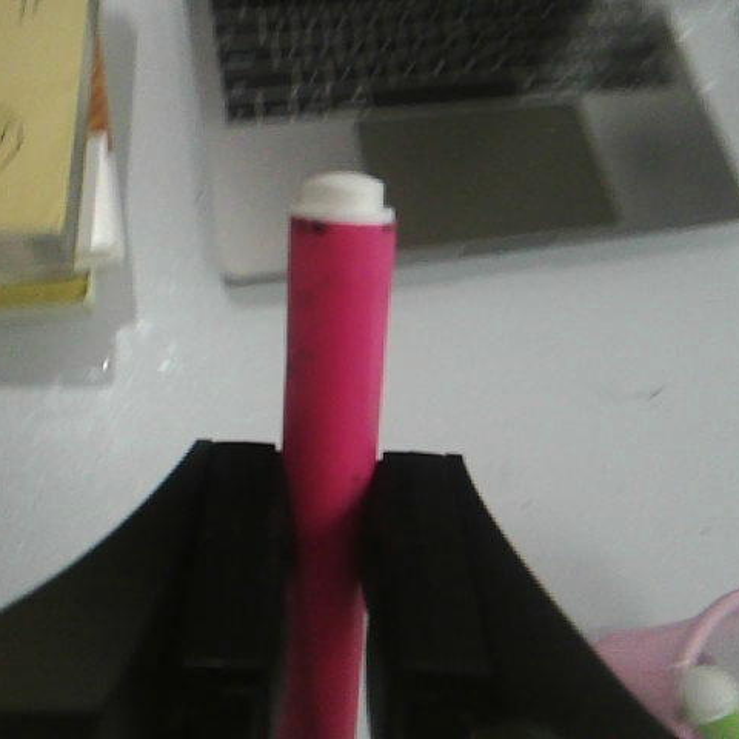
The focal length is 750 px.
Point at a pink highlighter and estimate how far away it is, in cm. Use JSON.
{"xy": [341, 253], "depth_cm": 9.5}
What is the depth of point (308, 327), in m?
0.099
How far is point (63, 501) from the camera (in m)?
0.332
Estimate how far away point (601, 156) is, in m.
0.441
